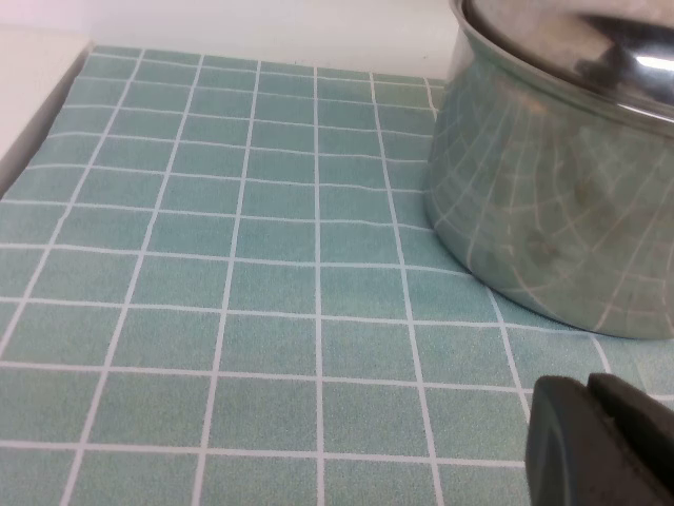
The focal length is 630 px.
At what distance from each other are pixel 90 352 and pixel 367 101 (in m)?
0.335

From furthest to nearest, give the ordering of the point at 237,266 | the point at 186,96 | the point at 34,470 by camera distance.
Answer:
the point at 186,96
the point at 237,266
the point at 34,470

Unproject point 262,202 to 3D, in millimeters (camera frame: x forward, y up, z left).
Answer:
(420, 39, 46)

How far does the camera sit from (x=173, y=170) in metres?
0.438

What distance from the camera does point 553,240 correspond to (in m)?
0.332

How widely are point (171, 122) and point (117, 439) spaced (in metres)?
0.281

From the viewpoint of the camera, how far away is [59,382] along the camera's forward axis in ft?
0.968

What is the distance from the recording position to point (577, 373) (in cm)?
33.3

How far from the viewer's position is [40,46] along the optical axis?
1.846 ft

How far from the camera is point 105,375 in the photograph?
0.300 meters

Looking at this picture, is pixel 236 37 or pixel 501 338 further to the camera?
pixel 236 37

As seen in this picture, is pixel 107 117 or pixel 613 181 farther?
pixel 107 117

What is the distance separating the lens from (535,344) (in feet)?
1.133

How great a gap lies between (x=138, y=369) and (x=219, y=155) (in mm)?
200

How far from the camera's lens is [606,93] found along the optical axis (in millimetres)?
280

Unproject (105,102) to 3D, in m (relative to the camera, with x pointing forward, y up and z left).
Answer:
(0.500, 0.124, 0.177)

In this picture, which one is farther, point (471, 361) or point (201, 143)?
point (201, 143)

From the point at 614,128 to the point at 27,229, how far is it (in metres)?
0.319

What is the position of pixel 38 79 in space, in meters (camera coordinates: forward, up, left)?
(0.518, 0.147, 0.238)

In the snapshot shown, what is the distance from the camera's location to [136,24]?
580 millimetres

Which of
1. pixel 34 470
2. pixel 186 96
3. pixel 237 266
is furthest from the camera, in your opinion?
pixel 186 96

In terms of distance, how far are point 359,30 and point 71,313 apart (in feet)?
1.236

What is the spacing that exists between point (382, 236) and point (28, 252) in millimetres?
208
